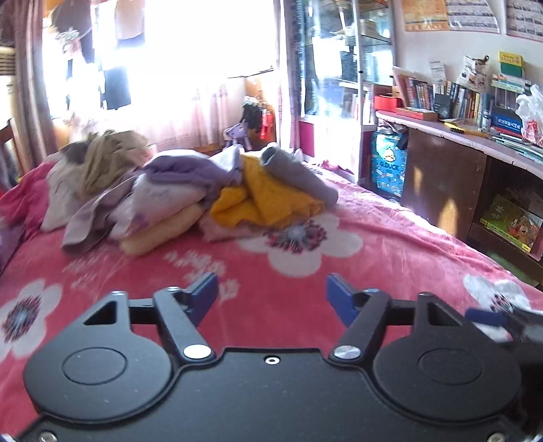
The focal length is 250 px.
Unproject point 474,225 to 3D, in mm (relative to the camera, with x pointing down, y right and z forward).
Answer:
(23, 749, 709)

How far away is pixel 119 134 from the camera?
651 mm

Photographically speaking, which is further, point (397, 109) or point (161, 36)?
point (161, 36)

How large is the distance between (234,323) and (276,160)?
12.25 inches

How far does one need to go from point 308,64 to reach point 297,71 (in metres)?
0.121

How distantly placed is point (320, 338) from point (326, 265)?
0.140 m

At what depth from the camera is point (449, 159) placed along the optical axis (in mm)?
808

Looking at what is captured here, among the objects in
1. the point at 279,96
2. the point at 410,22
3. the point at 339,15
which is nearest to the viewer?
the point at 410,22

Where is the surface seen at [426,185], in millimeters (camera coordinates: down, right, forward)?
(-146, 685, 955)

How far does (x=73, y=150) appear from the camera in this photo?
0.646 meters

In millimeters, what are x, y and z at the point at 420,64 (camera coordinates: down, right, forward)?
(-956, 927, 1144)

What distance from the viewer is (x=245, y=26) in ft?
8.159

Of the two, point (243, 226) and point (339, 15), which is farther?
point (339, 15)

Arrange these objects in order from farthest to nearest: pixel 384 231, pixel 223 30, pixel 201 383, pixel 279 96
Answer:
1. pixel 223 30
2. pixel 279 96
3. pixel 384 231
4. pixel 201 383

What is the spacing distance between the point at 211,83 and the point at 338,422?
10.998 feet

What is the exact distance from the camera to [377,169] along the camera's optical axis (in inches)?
60.16

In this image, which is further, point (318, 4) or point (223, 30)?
point (223, 30)

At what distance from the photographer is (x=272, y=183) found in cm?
48.9

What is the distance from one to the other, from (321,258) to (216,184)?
0.233 m

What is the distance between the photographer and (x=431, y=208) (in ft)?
3.111

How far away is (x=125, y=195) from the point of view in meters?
0.497

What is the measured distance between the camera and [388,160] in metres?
1.406

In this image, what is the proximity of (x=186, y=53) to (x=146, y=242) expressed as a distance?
293.6 cm
